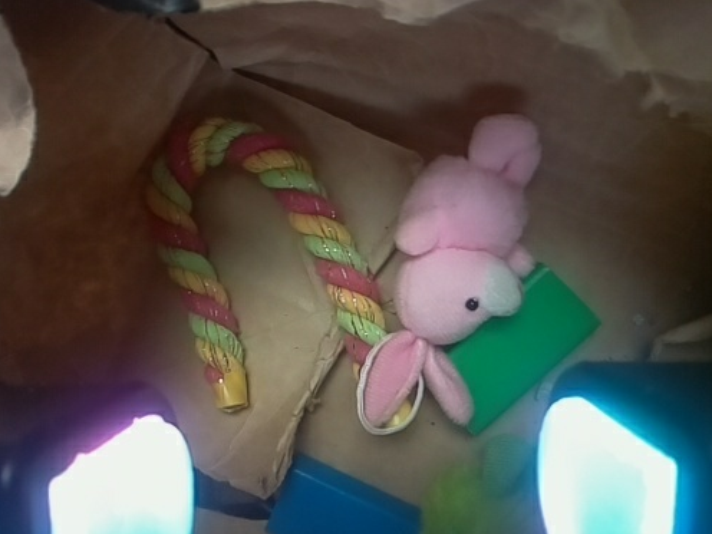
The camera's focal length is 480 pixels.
1. does the green block at pixel (533, 340) sit closer to the lens than the point at (200, 205) does
Answer in JSON.
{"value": true}
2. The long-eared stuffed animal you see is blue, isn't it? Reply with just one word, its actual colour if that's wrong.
Pink
3. Say how far the point at (574, 313) is from the point at (315, 131). Measure in meters. A rough figure will do. Answer in JSON.
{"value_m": 0.12}
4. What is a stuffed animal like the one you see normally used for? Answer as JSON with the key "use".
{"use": "playing and cuddling"}
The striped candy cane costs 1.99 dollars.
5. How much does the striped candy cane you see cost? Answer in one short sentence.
The striped candy cane costs 1.99 dollars.
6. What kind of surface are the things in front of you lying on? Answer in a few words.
Crumpled brown paper
7. So how far away from us is the point at (247, 205) in this picture? Measure in meters. A rough figure will do. Answer in JSON.
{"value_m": 0.20}
8. Distance from camera to the point at (402, 178) minus distance to the point at (574, 313): what is it? Measure in meters. A rough figure will do. Answer in JSON.
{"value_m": 0.03}
